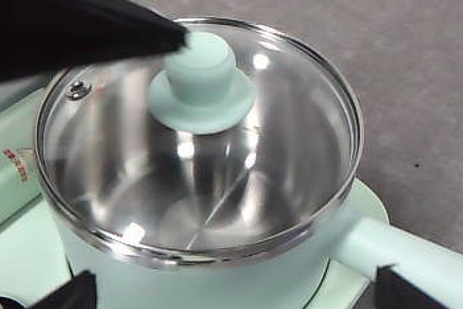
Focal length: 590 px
Prompt: Quick check: fingertips to the lid at (211, 120), along the approach axis, how far? Tell me briefly.
Response: About 14.4 centimetres, forward only.

Prompt: Which way must you shift to be aligned with the lid at (211, 120): left or right? Tell me briefly.
Response: Easy: left.

